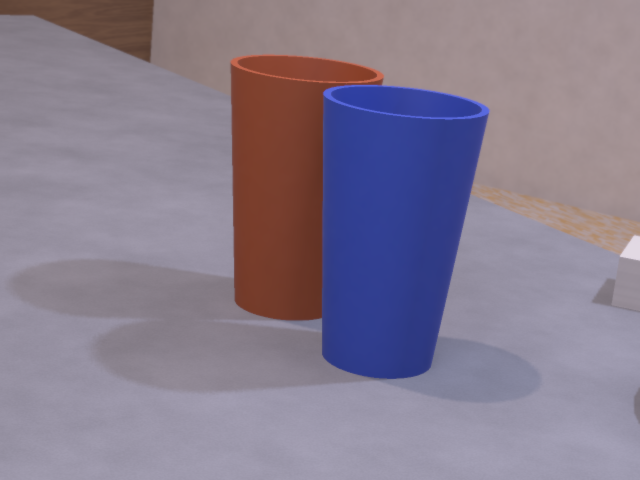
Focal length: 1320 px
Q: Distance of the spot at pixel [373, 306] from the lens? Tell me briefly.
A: 20.6in.
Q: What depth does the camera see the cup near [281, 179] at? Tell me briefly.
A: 22.2in.
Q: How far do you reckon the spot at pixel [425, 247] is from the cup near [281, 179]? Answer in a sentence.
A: I'd say 3.2in.
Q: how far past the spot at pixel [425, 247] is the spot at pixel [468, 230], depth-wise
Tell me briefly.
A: 9.7in more distance.
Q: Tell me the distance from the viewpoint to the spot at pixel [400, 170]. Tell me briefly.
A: Depth: 19.7in.
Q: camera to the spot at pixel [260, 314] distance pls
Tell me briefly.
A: About 23.2in from the camera.
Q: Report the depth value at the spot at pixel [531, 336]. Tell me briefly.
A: Close to 23.6in.
